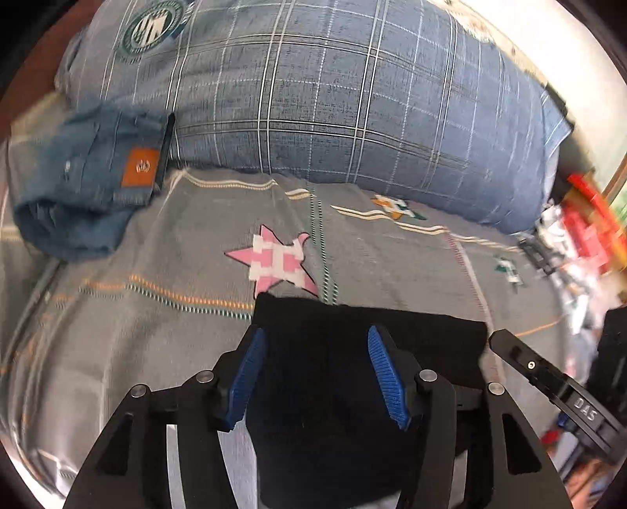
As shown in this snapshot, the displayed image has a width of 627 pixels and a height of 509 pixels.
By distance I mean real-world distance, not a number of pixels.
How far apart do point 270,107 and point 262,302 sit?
1.070 feet

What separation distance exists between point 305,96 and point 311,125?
0.181 feet

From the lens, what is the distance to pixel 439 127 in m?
0.378

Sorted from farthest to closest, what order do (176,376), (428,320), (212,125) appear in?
1. (212,125)
2. (428,320)
3. (176,376)

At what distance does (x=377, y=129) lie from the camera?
1.269 ft

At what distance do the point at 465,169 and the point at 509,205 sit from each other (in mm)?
211

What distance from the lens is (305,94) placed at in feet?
1.116

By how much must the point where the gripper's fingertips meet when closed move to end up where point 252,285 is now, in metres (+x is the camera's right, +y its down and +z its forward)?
(-0.060, -0.010, 0.108)

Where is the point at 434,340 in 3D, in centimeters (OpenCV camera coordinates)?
(12.4, 8.1, 21.6)

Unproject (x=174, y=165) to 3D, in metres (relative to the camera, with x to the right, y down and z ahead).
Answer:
(-0.259, -0.179, 0.376)

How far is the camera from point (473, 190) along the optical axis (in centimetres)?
46.4

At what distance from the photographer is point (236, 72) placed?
0.298 metres

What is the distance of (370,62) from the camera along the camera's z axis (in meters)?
0.307

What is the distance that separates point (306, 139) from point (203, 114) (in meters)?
0.193

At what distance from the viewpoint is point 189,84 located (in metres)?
0.292

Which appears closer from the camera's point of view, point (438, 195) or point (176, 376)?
point (176, 376)

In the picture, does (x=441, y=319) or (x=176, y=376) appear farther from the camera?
(x=441, y=319)

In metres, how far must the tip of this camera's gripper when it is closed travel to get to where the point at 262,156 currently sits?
0.364

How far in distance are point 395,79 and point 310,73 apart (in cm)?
15.3

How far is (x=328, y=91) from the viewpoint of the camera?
34.0cm

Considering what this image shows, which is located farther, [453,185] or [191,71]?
[453,185]

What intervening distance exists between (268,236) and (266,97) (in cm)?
25.3

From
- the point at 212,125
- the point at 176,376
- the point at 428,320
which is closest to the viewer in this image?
the point at 176,376

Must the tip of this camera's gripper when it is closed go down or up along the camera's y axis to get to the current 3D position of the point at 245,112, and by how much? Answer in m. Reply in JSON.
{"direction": "up", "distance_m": 0.288}

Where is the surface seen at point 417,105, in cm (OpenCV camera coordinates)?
(19.7, -29.3, 35.5)

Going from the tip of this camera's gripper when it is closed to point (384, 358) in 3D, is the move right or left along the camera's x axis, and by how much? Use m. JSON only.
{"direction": "right", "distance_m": 0.029}

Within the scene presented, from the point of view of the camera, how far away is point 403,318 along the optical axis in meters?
0.229
